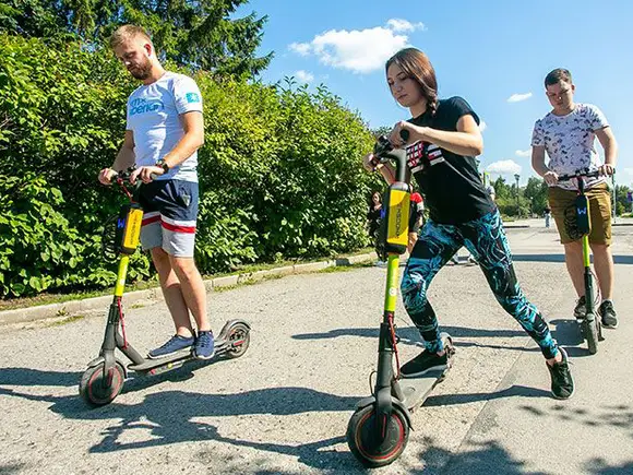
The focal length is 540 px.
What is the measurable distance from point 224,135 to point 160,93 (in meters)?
4.97

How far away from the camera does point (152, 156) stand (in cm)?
350

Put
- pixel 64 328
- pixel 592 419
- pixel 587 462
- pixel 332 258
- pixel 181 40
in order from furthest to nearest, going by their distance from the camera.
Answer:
pixel 181 40 → pixel 332 258 → pixel 64 328 → pixel 592 419 → pixel 587 462

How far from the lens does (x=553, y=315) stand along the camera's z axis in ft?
17.5

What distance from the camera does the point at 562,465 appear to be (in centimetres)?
226

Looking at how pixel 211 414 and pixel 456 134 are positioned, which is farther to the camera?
pixel 211 414

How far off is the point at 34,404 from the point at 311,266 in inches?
266

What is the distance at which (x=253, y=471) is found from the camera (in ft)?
7.61

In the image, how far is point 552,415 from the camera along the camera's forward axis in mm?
2804

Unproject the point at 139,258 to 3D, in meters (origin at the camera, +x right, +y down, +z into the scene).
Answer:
(-2.40, 0.28, 7.42)

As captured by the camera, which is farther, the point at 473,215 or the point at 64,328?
the point at 64,328

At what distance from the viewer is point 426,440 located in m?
2.56

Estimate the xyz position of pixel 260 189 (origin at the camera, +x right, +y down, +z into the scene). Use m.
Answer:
(-1.00, -0.86, 9.66)

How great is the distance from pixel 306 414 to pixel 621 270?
7.68 m

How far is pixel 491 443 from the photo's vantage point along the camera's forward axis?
98.8 inches

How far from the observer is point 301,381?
3518 mm

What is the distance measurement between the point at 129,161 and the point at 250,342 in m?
1.78

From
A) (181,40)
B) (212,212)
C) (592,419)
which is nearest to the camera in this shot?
(592,419)

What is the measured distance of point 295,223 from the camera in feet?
33.4

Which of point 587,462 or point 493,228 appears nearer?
point 587,462

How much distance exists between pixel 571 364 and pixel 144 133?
3.29 m

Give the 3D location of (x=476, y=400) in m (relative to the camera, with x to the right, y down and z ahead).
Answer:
(0.92, 0.94, 3.07)

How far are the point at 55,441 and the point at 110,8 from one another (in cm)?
2605
